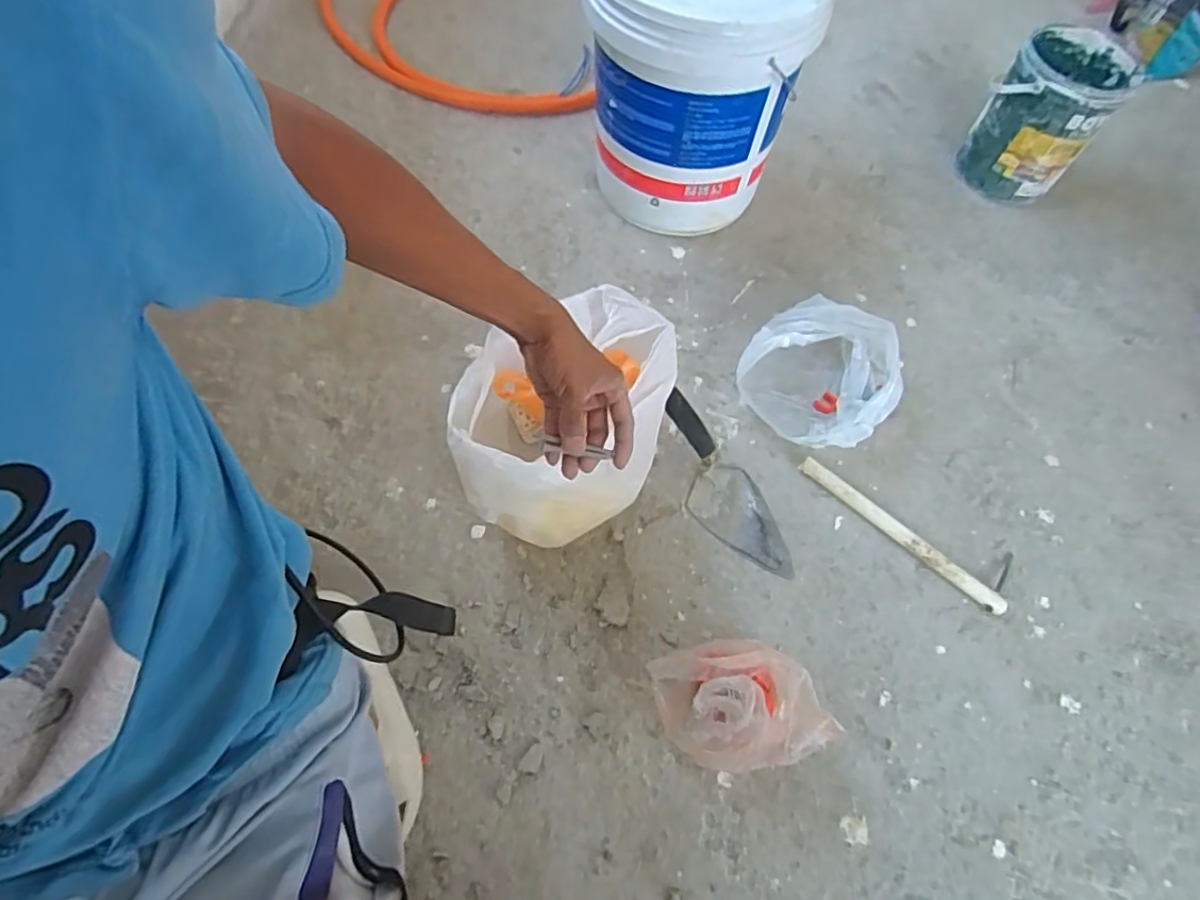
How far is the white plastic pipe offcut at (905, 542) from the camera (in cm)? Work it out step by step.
Opposite edges: (802, 463), (1006, 612)
Physical size ≈ 30.7 cm
Size in pixels = sqrt((1006 - 802)^2 + (612 - 463)^2) = 253 px
Focal length ≈ 630 px
Distance from the camera = focal length * physical size / size in pixels = 630 * 30.7 / 253 = 76.4 cm
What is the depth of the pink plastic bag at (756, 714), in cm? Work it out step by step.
Opposite edges: (660, 720), (838, 722)
Physical size ≈ 17.5 cm
Size in pixels = sqrt((838 - 660)^2 + (722 - 720)^2) = 178 px
Distance from the camera = focal length * physical size / size in pixels = 630 * 17.5 / 178 = 61.9 cm
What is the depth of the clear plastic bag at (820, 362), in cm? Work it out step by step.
Opposite edges: (736, 376), (902, 376)
Physical size ≈ 22.0 cm
Size in pixels = 902 - 736 = 166 px
Distance from the camera = focal length * physical size / size in pixels = 630 * 22.0 / 166 = 83.5 cm
